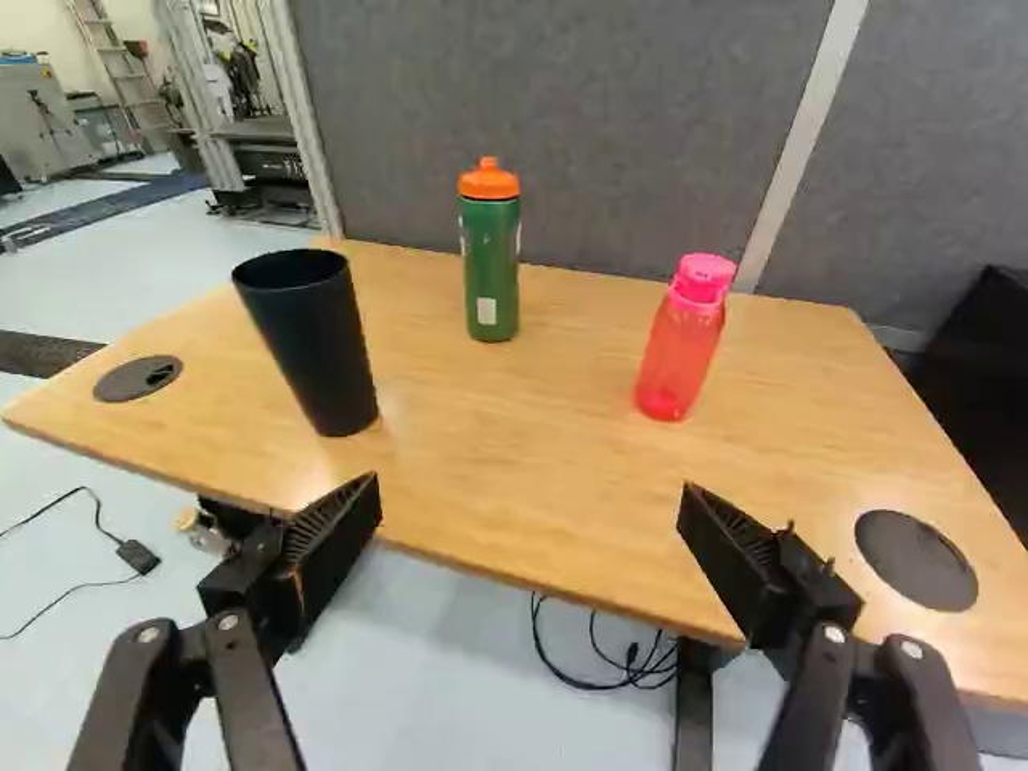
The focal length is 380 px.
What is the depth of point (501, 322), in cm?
52.6
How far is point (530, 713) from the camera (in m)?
0.780
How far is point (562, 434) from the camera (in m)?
0.421
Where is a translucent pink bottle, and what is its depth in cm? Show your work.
Location: (678, 355)
Edge pixels: (658, 420), (709, 255)
Apparent size = √((709 - 658)² + (420 - 255)²) = 173 px
True size ≈ 17.8 cm
Distance from the camera = focal length × true size / apparent size = 380 × 17.8 / 173 = 39.1 cm
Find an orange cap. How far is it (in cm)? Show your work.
Location: (490, 180)
Edge pixels: (458, 178), (518, 178)
Apparent size = 518 - 458 = 60 px
True size ≈ 6.7 cm
Distance from the camera = focal length × true size / apparent size = 380 × 6.7 / 60 = 42.4 cm
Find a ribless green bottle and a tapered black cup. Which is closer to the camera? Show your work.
Ribless green bottle: at (490, 273), depth ≈ 47.8 cm
Tapered black cup: at (325, 355), depth ≈ 34.2 cm
Depths: 34.2 < 47.8
Closer: tapered black cup
